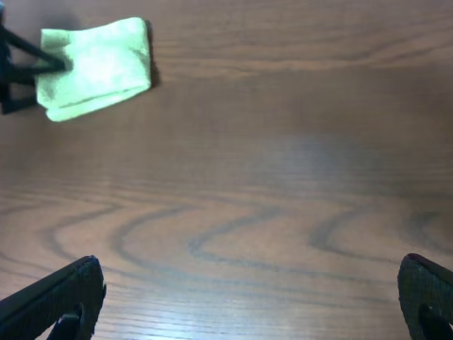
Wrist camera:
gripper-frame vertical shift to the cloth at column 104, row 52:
up 4cm
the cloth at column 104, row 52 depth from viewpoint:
41cm
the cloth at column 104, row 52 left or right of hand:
left
